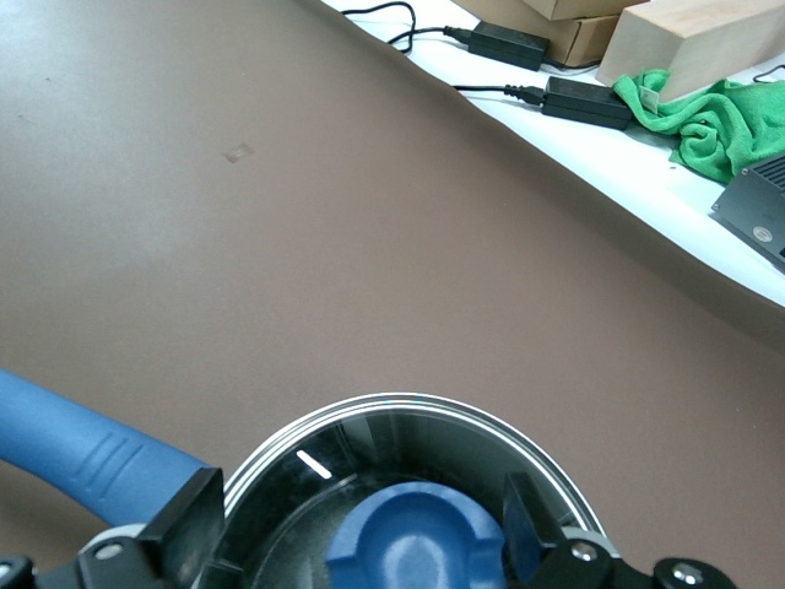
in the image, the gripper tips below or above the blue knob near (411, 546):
above
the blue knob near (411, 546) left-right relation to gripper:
right
